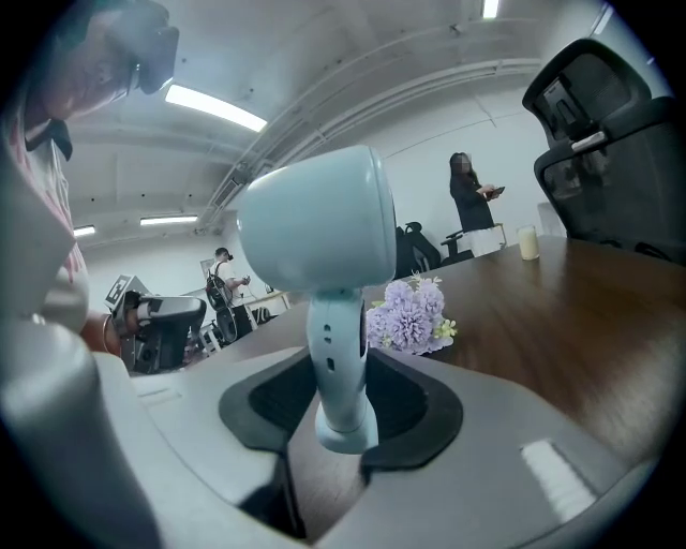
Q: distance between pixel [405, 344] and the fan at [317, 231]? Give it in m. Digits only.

0.202

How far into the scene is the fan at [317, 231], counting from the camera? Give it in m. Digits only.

0.071

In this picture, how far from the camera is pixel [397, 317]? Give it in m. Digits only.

0.207

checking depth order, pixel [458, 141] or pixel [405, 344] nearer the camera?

pixel [405, 344]

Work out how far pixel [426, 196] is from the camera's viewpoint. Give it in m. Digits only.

2.035

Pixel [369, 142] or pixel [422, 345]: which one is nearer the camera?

pixel [422, 345]

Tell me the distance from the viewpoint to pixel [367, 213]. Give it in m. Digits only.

0.069

